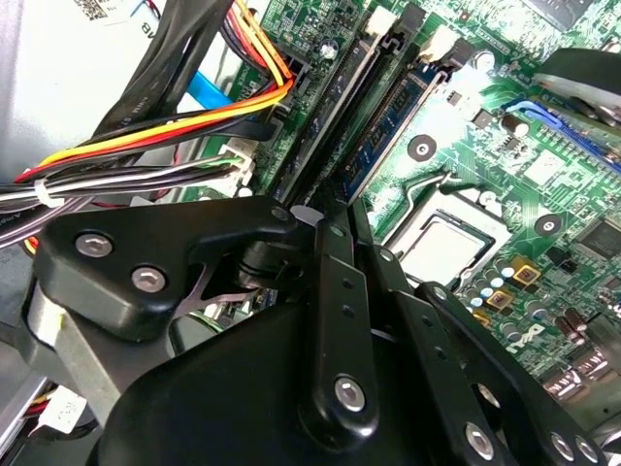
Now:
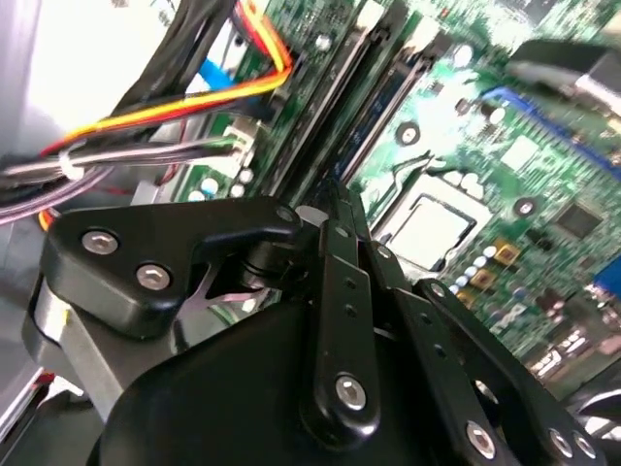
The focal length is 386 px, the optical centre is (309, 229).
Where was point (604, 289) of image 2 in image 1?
out of view
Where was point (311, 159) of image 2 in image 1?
[316, 174]
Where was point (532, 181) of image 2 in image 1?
[557, 197]
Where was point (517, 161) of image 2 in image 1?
[541, 176]
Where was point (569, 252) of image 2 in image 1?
[594, 272]
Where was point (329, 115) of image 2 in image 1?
[335, 128]
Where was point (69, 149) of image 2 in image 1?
[45, 178]
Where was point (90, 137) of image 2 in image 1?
[68, 164]
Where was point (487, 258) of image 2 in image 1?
[505, 279]
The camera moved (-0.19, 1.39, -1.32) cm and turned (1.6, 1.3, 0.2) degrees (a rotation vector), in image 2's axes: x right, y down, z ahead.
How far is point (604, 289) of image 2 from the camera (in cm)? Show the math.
Match in image 1: out of view, so can't triangulate
Depth ~ 21.5 cm
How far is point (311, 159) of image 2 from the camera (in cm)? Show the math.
Match in image 1: (316, 174)
Lens distortion: small
Corrected for the turn = (316, 174) rotated by (-1.6, -1.3, -0.2) degrees = (307, 185)
Parallax in y = 185 - 159 = 26 px
Pixels from centre = 185 - 229 = -44 px
Depth = (focal length * move down - pixels from centre * move ahead) / parallax = (386 * 1.39 - (-44) * (-1.32)) / 26 = (536.54 - 58.08) / 26 = 478.46 / 26 = 18.4 cm
